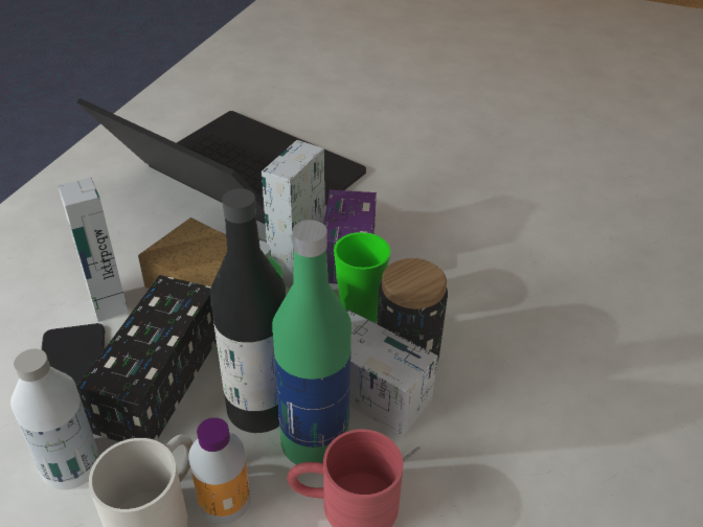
Q1. What depth would a depth sensor at the camera report for the bottle at pixel (x=220, y=473)?
(1) 38.8 cm
(2) 20.7 cm
(3) 72.6 cm
A1. 3

Q2. What depth would a depth sensor at the camera report for the mug at pixel (x=140, y=483)?
(1) 340.1 cm
(2) 79.1 cm
(3) 164.0 cm
A2. 2

Q3. What depth would a depth sensor at the camera report for the surface at (x=566, y=0)?
(1) 178.2 cm
(2) 87.9 cm
(3) 43.3 cm
A3. 1

